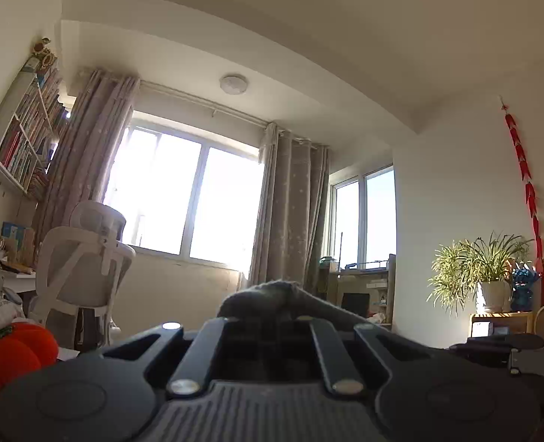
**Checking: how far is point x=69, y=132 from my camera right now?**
183.0 centimetres

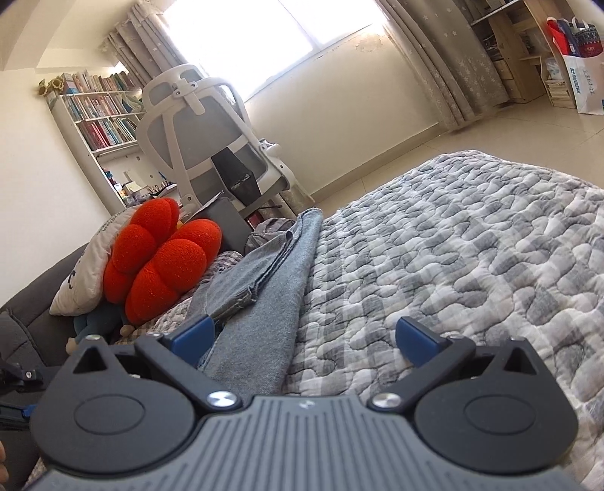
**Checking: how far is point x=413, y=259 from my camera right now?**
20.8 centimetres

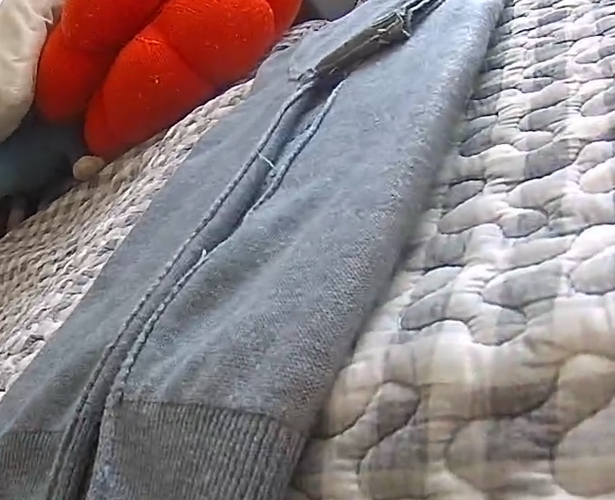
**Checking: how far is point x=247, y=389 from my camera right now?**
17.8 centimetres

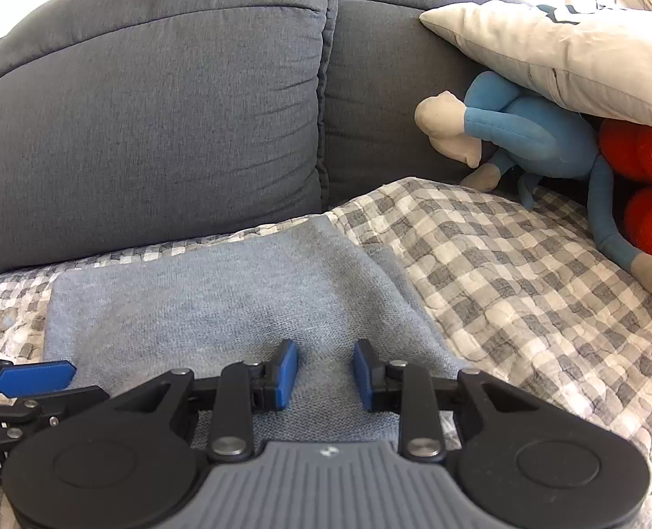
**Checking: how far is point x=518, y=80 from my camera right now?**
27.9 centimetres

